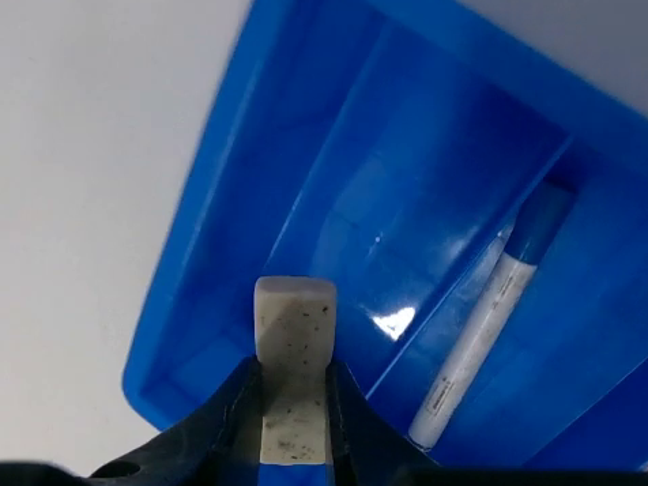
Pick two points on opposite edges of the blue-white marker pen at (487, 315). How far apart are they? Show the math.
Physical span ≈ 1.4 cm
Endpoints: (473, 307), (504, 325)
Span in the image = √((504 - 473)² + (325 - 307)²) = 36 px
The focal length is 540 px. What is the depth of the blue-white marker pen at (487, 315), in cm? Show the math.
Depth = focal length · physical span / span in the image = 540 · 1.4 / 36 = 21.0 cm
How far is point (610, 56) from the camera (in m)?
0.184
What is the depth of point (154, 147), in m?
0.285
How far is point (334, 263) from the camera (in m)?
0.259
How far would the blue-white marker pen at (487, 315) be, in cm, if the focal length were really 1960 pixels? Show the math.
Depth = focal length · physical span / span in the image = 1960 · 1.4 / 36 = 76.2 cm
